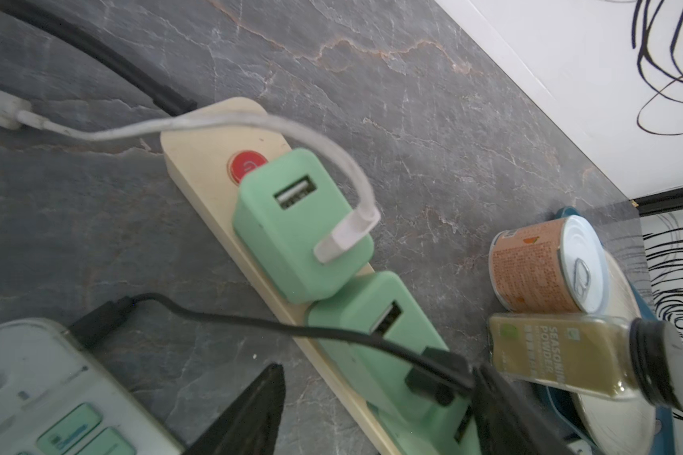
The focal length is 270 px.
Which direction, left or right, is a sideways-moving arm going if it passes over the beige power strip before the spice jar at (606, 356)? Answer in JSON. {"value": "right"}
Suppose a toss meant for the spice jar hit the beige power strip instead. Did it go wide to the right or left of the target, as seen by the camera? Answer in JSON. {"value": "left"}
